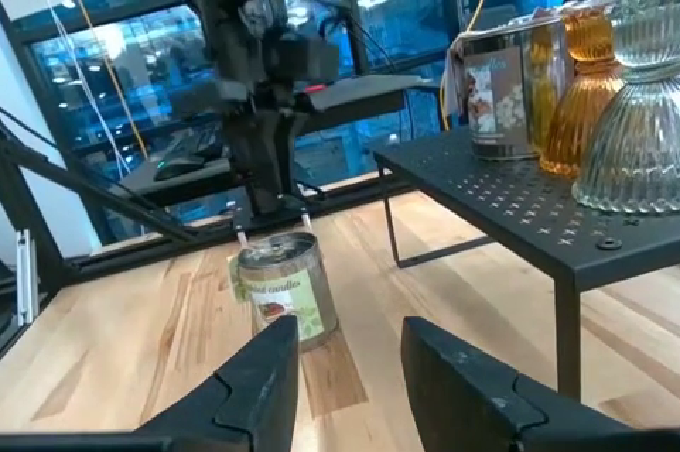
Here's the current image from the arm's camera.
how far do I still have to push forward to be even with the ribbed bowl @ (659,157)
0.111 m

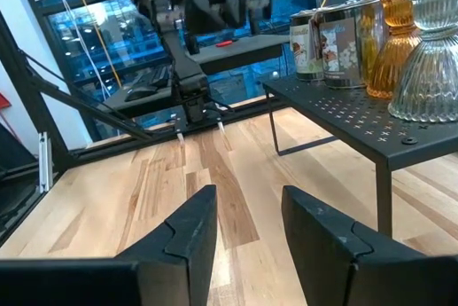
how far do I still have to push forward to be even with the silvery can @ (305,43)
0.297 m

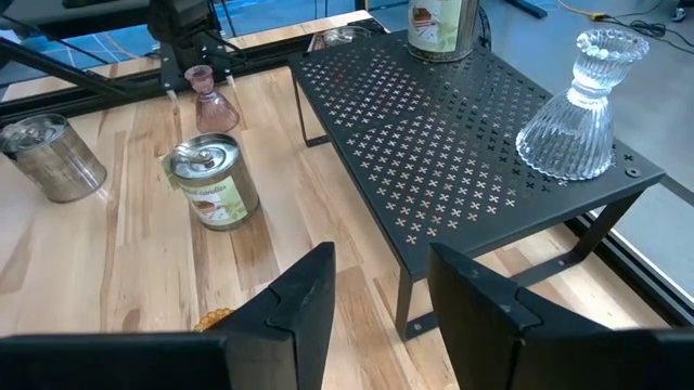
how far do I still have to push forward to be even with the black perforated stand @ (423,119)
0.230 m

